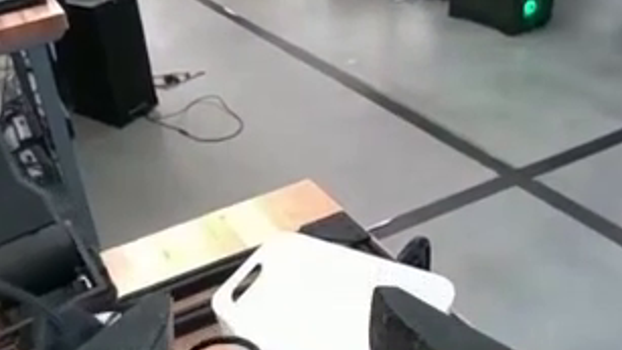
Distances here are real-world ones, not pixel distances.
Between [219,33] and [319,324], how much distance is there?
3434 mm

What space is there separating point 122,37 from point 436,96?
1.397 meters

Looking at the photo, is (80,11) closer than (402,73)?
Yes

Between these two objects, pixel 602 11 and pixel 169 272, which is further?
pixel 602 11

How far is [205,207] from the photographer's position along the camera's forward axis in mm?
2362

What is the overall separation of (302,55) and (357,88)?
511 mm

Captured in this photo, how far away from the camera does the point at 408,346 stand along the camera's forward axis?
0.090 metres

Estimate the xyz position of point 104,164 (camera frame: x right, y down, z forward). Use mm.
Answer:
(-862, -45, 2661)

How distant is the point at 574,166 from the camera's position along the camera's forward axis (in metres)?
2.447

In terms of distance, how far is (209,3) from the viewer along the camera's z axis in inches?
171.43

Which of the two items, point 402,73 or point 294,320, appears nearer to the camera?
point 294,320

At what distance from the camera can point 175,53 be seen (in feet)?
12.031

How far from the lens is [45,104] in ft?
6.015

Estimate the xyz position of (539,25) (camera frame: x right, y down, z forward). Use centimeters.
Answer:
(112.0, -74.3, 358.1)

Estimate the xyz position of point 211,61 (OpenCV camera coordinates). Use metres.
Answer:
(-0.538, -0.603, 3.517)

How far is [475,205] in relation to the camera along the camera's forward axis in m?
2.285

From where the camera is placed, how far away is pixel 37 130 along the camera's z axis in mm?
2230

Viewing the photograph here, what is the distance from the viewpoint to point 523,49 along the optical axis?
334.4 cm

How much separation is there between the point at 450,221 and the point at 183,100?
1503 mm

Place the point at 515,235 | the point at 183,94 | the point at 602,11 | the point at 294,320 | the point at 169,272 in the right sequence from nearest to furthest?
1. the point at 294,320
2. the point at 169,272
3. the point at 515,235
4. the point at 183,94
5. the point at 602,11

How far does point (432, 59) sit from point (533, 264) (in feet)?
5.057

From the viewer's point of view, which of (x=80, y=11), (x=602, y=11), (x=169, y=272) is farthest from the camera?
(x=602, y=11)

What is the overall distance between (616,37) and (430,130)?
3.923 feet
